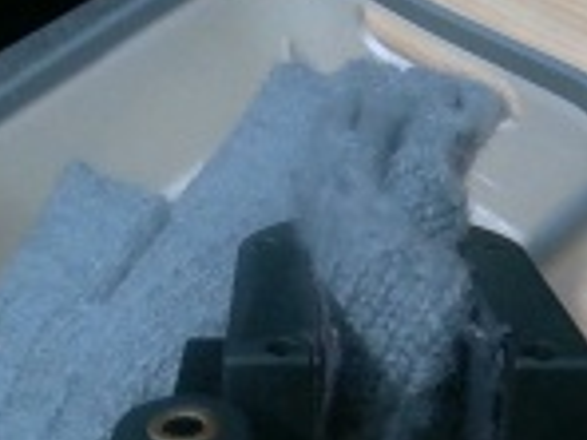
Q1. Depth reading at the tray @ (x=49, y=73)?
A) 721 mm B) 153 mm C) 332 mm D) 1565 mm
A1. C) 332 mm

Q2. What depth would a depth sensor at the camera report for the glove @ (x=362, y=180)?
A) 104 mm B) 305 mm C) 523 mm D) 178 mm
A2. A) 104 mm

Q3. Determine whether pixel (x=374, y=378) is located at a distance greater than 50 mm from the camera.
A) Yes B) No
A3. A) Yes

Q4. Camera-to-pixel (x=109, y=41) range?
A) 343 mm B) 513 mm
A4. A) 343 mm

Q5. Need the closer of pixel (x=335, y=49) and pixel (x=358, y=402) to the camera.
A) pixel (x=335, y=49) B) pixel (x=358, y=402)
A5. B) pixel (x=358, y=402)

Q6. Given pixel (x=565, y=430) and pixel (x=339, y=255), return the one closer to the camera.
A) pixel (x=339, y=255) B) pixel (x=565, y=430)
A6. B) pixel (x=565, y=430)

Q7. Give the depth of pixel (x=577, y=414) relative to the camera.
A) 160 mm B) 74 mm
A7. B) 74 mm

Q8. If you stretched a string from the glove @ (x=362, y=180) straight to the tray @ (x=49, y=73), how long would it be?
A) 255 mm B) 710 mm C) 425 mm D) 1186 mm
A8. A) 255 mm

